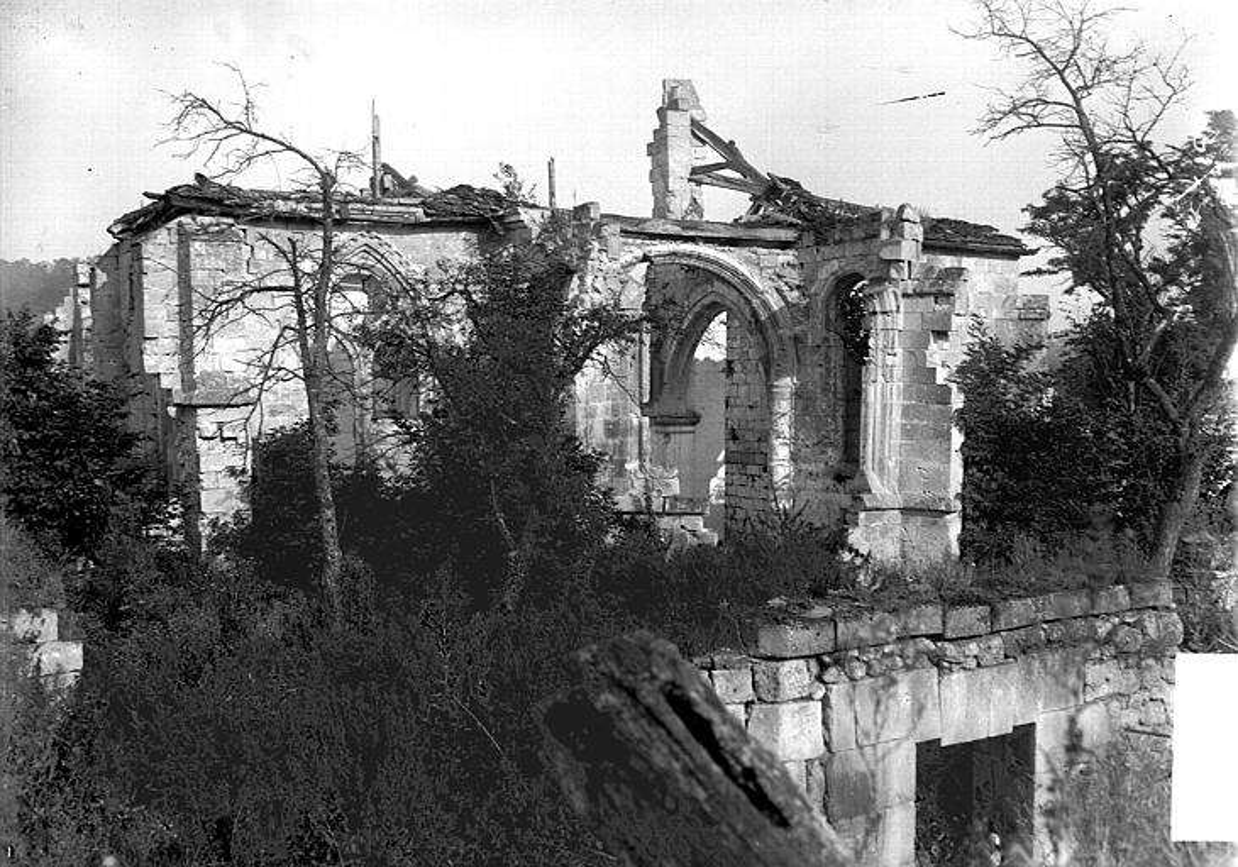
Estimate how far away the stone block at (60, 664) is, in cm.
688.7
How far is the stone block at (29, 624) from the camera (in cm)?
677.0
